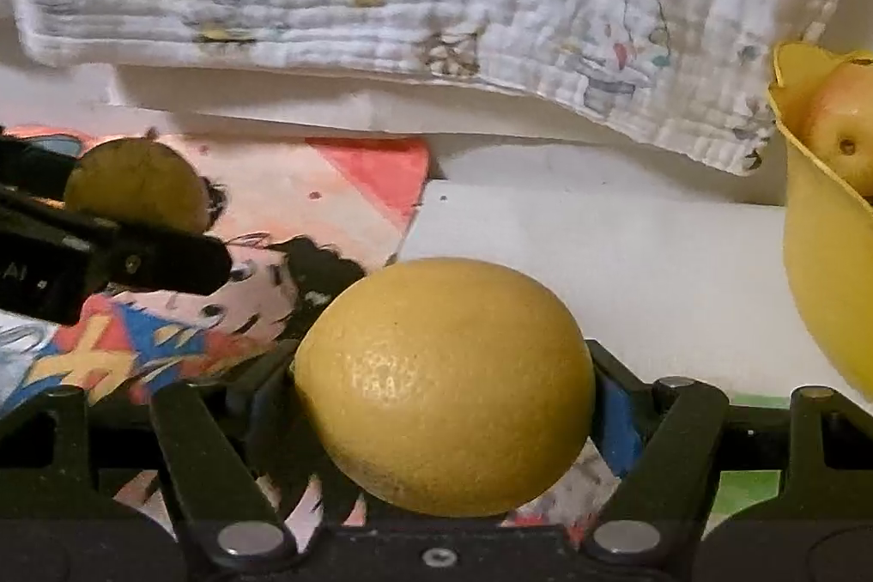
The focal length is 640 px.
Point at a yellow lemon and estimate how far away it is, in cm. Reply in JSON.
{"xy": [444, 384], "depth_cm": 10.2}
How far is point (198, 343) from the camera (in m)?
0.26
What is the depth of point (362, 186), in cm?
36.9
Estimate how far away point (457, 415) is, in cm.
10.0
